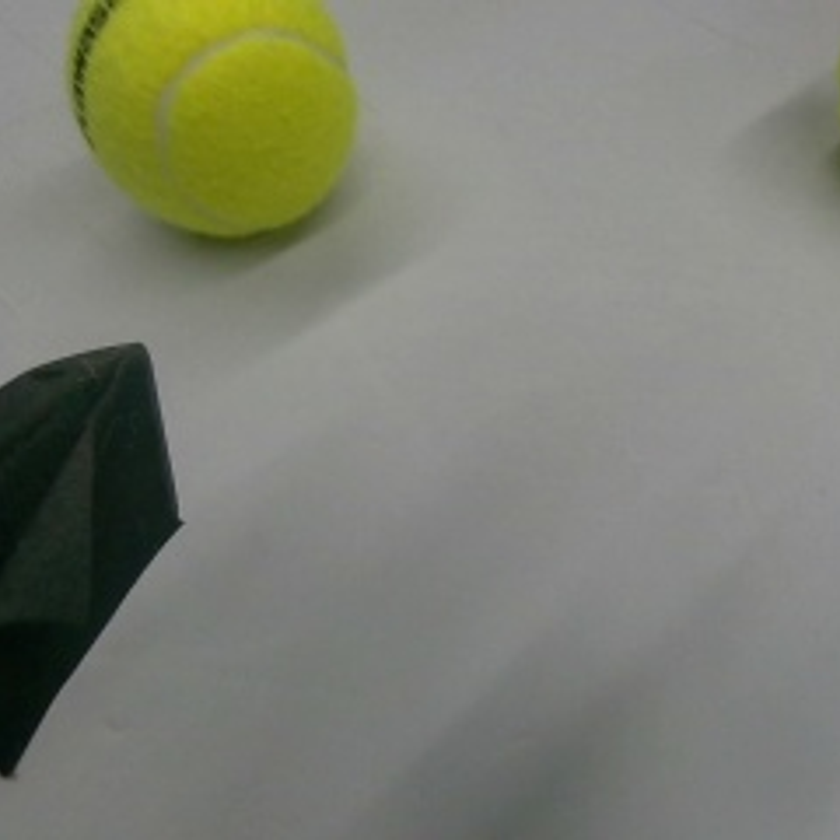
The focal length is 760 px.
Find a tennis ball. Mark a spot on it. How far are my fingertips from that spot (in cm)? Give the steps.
Where the fingertips would meet: at (544, 387), depth ≈ 10.8 cm
Tennis ball: at (215, 96), depth ≈ 16.4 cm
Ahead = object depth − fingertip depth = 16.4 − 10.8 = 5.6 cm
Right of the fingertips ≈ -6.9 cm
Down from the fingertips ≈ -6.6 cm
Total distance = √(ahead² + right² + down²) = √(5.6² + (-6.9)² + (-6.6)²) = 11.1 cm
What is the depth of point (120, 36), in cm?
15.8
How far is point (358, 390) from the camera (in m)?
0.182
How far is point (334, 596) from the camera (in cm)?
15.4
